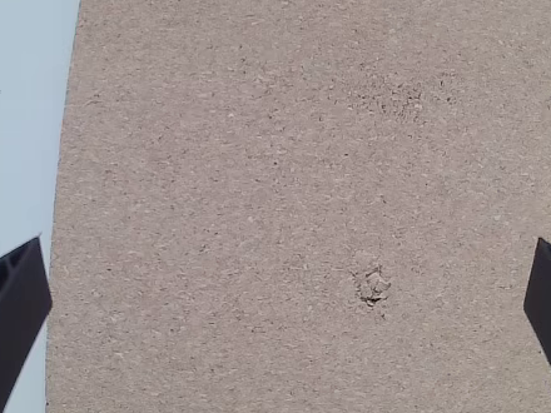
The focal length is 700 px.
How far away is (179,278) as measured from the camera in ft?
0.817

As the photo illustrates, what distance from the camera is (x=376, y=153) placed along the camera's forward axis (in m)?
0.254

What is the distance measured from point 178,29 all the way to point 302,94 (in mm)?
55

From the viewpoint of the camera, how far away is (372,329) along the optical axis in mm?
247

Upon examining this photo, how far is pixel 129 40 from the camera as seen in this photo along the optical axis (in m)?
0.259

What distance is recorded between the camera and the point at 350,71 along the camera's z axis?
0.257 m

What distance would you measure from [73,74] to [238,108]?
68 millimetres

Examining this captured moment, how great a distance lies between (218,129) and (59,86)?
67 mm

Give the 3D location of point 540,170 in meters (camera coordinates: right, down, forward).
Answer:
(0.104, -0.014, 0.254)

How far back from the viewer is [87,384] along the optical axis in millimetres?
244

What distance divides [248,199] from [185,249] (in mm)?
29

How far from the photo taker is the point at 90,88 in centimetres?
25.7

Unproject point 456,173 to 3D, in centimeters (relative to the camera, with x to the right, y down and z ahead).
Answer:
(6.8, -1.2, 25.3)

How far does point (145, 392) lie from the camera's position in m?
0.244

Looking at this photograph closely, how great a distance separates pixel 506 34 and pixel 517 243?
84mm

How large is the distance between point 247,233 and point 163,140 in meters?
0.047

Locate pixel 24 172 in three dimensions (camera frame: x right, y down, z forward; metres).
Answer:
(-0.099, -0.013, 0.255)

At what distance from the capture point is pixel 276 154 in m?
0.254
